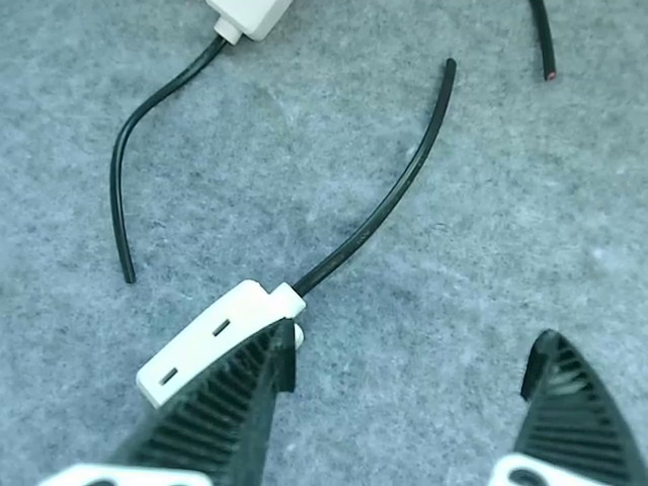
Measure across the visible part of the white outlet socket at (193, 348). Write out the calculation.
True span ≈ 5.7 cm
Edges: (138, 386), (288, 285)
Span in the image = √((288 - 138)² + (386 - 285)²) = 181 px
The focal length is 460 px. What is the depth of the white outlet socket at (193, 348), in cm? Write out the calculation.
Distance from the camera = focal length × true span / span in the image = 460 × 5.7 / 181 = 14.5 cm
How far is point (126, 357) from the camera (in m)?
0.17
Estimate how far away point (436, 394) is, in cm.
15.8
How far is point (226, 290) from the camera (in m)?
0.17
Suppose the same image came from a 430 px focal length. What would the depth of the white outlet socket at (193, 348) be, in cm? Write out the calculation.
Distance from the camera = focal length × true span / span in the image = 430 × 5.7 / 181 = 13.5 cm
